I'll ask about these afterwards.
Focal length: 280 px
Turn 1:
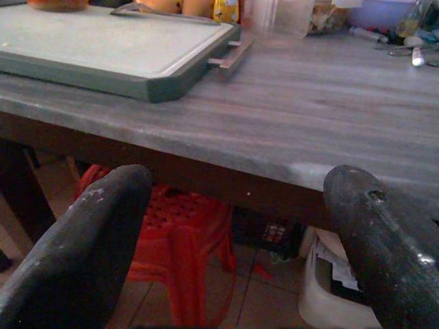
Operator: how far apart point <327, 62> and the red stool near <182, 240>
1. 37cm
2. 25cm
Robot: 1
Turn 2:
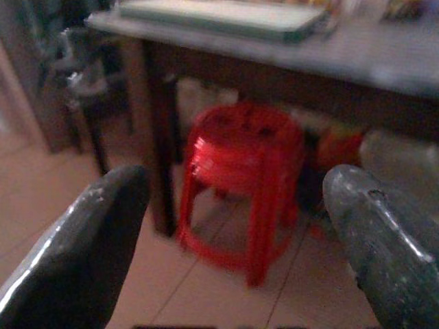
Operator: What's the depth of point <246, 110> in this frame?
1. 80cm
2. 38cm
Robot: 1
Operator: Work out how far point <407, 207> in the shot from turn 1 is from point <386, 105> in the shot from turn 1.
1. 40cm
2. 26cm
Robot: 2
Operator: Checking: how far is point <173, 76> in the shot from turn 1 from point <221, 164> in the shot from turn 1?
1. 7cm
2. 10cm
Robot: 2
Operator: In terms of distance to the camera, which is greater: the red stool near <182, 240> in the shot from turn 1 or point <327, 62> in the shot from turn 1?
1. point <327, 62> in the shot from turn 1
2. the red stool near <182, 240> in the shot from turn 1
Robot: 2
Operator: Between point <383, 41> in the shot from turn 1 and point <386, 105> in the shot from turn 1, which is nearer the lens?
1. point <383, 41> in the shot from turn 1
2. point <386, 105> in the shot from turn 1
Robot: 2
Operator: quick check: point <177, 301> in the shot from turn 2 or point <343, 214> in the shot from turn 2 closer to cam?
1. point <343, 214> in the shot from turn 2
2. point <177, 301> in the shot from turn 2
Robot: 1
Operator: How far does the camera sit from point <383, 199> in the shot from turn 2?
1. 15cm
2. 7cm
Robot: 2
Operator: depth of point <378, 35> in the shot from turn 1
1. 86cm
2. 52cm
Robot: 2
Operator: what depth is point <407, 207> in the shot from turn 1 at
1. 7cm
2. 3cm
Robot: 1
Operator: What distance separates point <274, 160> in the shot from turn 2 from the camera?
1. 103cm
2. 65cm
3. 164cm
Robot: 2
